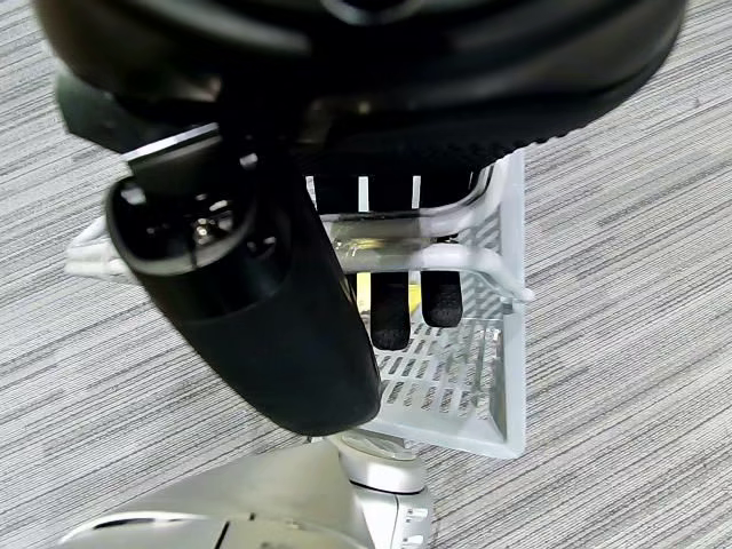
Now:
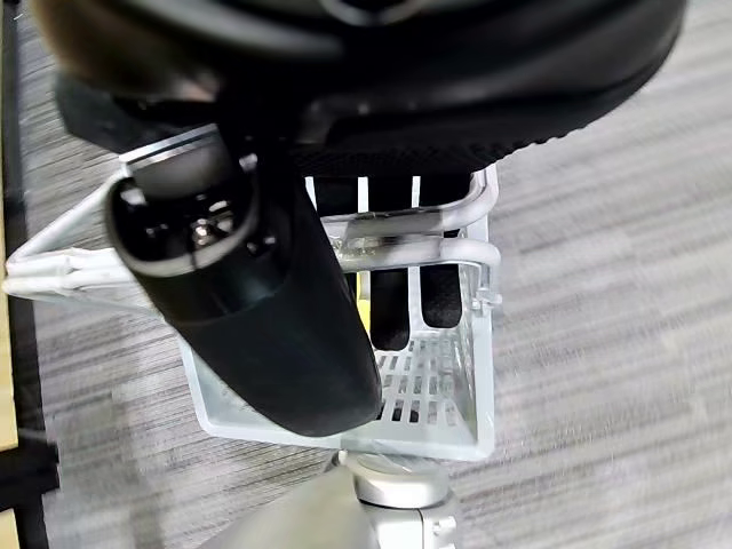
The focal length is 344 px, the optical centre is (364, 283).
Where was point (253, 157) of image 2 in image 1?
on the gripper
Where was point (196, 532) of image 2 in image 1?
out of view
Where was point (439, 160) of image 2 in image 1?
on the gripper
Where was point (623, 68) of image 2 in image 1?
on the gripper
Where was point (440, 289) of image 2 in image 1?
on the gripper
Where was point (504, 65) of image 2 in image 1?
on the gripper
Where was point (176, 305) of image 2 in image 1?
on the gripper
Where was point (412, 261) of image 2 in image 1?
moved
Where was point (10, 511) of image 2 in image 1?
out of view
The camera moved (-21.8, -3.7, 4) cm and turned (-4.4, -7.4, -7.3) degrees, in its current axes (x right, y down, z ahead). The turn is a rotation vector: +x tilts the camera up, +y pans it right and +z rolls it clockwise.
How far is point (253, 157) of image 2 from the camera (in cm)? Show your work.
Match in image 1: it moves with the camera, so can't triangulate
Estimated depth ≈ 5.4 cm
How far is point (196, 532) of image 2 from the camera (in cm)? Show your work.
Match in image 1: out of view, so can't triangulate
Estimated depth ≈ 58.2 cm
